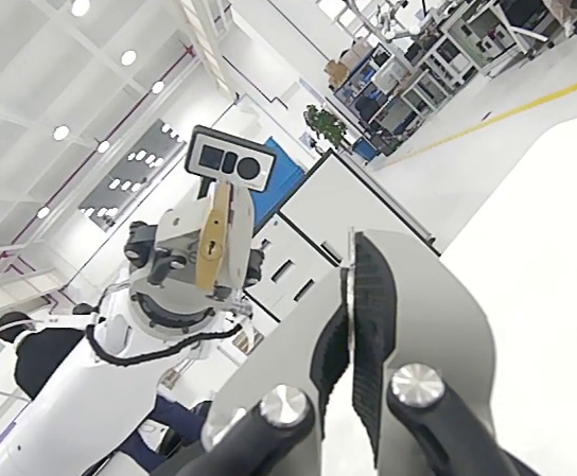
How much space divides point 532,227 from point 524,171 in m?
0.148

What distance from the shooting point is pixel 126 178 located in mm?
6524

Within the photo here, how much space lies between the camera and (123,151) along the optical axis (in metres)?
6.558

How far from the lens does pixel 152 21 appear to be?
6.052m

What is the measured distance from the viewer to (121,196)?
6.507m

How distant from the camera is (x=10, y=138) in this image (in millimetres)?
5347

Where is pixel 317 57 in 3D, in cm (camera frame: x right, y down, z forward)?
(36.4, -196.4, 550.8)

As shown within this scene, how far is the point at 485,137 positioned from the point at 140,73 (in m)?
4.485

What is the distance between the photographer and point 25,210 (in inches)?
253.58

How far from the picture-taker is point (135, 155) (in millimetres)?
6553

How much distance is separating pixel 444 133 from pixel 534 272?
207.32 inches

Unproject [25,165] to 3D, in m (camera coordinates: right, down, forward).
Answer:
(-2.906, -0.835, 5.854)

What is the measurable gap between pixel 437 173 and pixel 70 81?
12.868 ft

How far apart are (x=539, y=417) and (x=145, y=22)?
646.6cm

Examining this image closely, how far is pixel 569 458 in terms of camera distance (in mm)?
258

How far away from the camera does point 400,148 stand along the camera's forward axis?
650.8 centimetres

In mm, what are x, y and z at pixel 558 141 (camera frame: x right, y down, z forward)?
(327, -119, 584)
